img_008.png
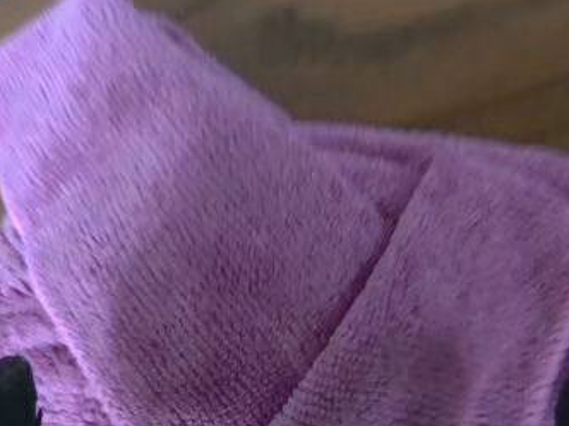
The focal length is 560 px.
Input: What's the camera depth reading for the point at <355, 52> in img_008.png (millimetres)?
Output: 159
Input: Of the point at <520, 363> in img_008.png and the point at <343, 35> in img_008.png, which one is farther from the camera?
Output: point at <343, 35> in img_008.png
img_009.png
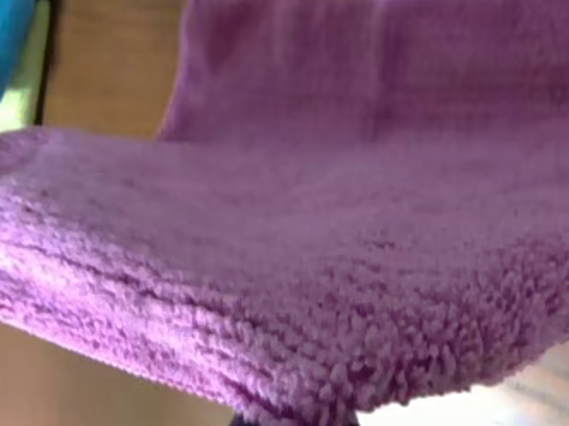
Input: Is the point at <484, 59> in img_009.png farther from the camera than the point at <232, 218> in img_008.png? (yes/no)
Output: yes
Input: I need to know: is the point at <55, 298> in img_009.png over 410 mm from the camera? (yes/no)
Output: no
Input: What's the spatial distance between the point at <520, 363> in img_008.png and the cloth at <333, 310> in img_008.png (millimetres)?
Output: 41
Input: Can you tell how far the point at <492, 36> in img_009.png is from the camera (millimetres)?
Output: 246
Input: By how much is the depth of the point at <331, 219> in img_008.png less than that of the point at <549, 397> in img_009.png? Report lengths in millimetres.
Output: 117
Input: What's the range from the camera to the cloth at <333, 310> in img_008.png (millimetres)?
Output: 122
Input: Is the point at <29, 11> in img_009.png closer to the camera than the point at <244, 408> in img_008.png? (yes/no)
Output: no
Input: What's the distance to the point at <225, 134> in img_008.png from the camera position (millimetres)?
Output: 128
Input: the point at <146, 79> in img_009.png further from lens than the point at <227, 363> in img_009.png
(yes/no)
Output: yes
